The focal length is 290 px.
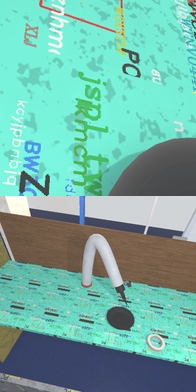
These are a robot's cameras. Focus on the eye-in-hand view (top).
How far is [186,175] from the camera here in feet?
0.684

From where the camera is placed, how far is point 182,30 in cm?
30.0

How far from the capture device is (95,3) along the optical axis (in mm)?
253

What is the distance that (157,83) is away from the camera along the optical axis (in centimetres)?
25.0

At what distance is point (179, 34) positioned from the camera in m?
0.295

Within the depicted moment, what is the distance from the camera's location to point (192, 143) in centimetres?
21.7

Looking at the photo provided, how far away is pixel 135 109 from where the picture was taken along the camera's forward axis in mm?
225

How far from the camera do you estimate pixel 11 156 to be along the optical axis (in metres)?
0.162
